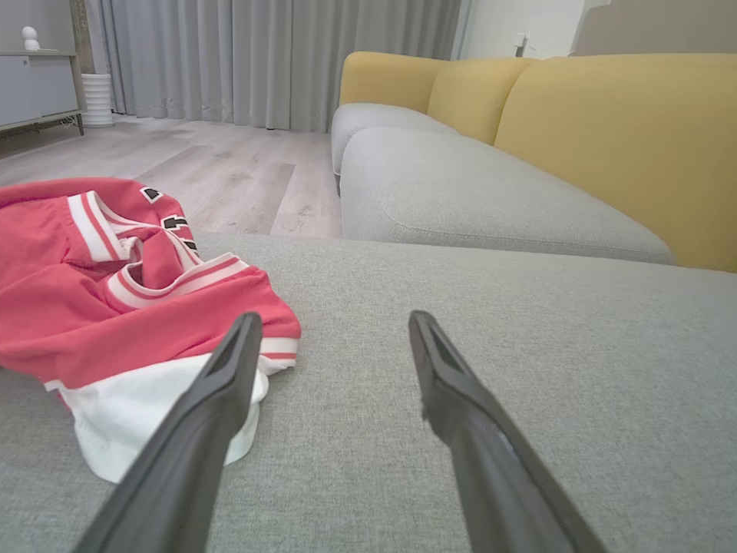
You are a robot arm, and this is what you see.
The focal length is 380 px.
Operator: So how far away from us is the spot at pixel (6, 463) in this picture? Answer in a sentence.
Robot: I'd say 0.5 ft.
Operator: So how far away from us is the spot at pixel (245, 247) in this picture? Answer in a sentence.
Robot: I'd say 1.3 ft.
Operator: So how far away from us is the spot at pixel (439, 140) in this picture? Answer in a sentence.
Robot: I'd say 4.3 ft.
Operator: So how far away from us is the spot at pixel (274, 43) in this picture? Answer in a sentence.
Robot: I'd say 10.5 ft.
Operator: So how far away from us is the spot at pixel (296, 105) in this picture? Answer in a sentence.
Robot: I'd say 11.3 ft.
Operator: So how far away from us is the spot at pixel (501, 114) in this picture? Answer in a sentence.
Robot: I'd say 5.4 ft.
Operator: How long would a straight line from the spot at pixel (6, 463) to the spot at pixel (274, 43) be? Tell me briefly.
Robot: ~12.3 ft
